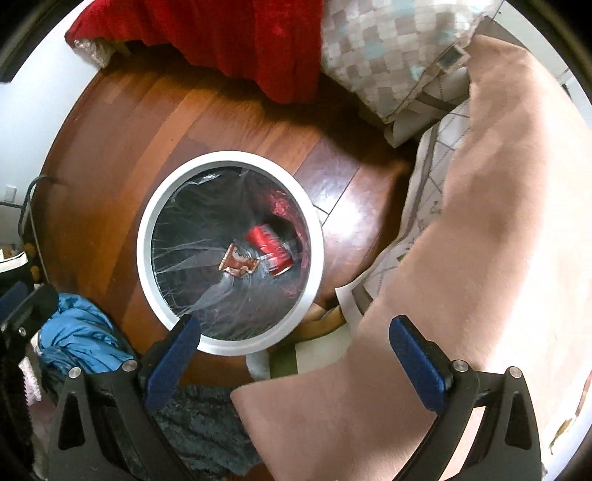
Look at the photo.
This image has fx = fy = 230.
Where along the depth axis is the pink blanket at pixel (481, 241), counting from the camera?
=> 0.112 metres
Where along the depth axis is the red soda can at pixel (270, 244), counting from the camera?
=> 0.441 metres
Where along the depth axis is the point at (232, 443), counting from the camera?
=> 0.223 metres
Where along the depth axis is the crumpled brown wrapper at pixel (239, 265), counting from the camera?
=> 0.472 metres
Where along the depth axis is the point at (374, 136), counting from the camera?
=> 0.503 metres
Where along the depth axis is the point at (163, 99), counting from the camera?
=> 0.568 metres
